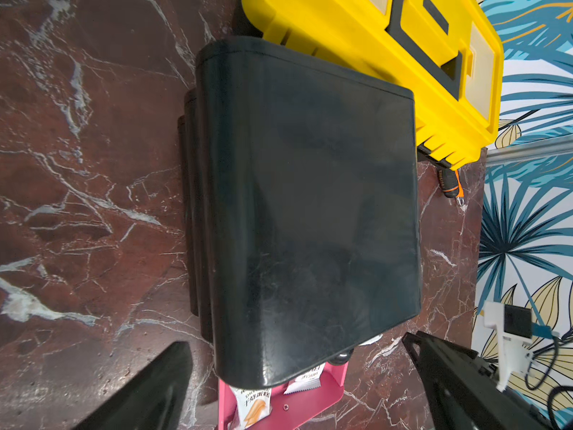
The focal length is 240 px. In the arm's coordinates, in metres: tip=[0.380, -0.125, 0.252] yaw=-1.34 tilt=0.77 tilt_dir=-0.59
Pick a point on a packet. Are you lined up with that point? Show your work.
Packet: pixel (254, 409)
Spot straight below the gripper: (251, 310)
Gap right in the picture: about 0.058 m
Gap up in the picture: about -0.152 m
Picture right, in the arm's axes = (cos(yaw), sin(yaw)) = (cos(-1.34), sin(-1.34)) = (0.229, -0.973)
Picture up, in the arm's axes = (-sin(yaw), cos(yaw)) = (0.973, 0.229)
Move = gap right * picture right + gap up * picture up = 0.058 * (0.229, -0.973) + (-0.152) * (0.973, 0.229) = (-0.135, -0.091) m
Goal = tip + move = (0.380, -0.125) + (-0.135, -0.091) = (0.245, -0.216) m
Distance to move = sqrt((-0.135)^2 + (-0.091)^2) = 0.163 m
Lined up (within 0.02 m)? 0.163 >= 0.02, so no
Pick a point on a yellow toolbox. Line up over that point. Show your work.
Yellow toolbox: pixel (426, 44)
Spot straight below the gripper: (251, 310)
Gap right in the picture: about 0.195 m
Gap up in the picture: about 0.221 m
Picture right, in the arm's axes = (cos(yaw), sin(yaw)) = (cos(-1.34), sin(-1.34)) = (0.229, -0.973)
Picture up, in the arm's axes = (-sin(yaw), cos(yaw)) = (0.973, 0.229)
Move = gap right * picture right + gap up * picture up = 0.195 * (0.229, -0.973) + 0.221 * (0.973, 0.229) = (0.260, -0.139) m
Goal = tip + move = (0.380, -0.125) + (0.260, -0.139) = (0.640, -0.264) m
Distance to move = sqrt(0.260^2 + (-0.139)^2) = 0.295 m
Lined up already (within 0.02 m)? 0.295 >= 0.02, so no
